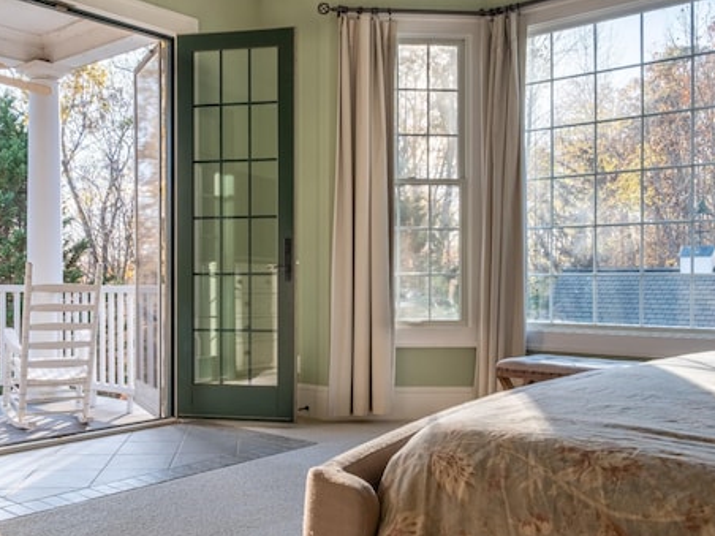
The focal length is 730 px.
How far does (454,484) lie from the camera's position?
1099mm

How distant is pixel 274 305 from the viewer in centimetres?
445

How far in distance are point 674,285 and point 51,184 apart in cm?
444

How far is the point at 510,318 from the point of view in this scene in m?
4.39

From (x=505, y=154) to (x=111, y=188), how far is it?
5.53 m

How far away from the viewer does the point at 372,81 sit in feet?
14.9

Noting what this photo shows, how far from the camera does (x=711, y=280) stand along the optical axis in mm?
3972

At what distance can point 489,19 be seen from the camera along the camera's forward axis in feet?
15.1

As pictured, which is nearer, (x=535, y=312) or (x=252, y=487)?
(x=252, y=487)

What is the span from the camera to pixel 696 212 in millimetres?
4011

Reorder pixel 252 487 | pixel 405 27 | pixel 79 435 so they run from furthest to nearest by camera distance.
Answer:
pixel 405 27, pixel 79 435, pixel 252 487

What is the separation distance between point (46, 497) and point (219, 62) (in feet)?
9.07

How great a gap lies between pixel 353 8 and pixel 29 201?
2.95m

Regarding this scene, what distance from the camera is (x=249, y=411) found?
441 centimetres

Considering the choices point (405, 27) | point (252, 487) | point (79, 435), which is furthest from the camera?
point (405, 27)

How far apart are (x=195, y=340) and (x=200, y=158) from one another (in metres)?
1.13

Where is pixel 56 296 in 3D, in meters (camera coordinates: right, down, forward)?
(-2.43, 0.23, 5.73)

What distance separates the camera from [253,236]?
4.48 metres

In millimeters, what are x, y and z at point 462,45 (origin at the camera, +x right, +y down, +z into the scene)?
(673, -1437, 4719)

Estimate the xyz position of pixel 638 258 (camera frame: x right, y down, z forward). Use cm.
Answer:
(157, -5, 419)

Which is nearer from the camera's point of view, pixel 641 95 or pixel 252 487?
pixel 252 487

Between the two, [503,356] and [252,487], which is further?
[503,356]

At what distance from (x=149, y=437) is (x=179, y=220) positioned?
4.32ft
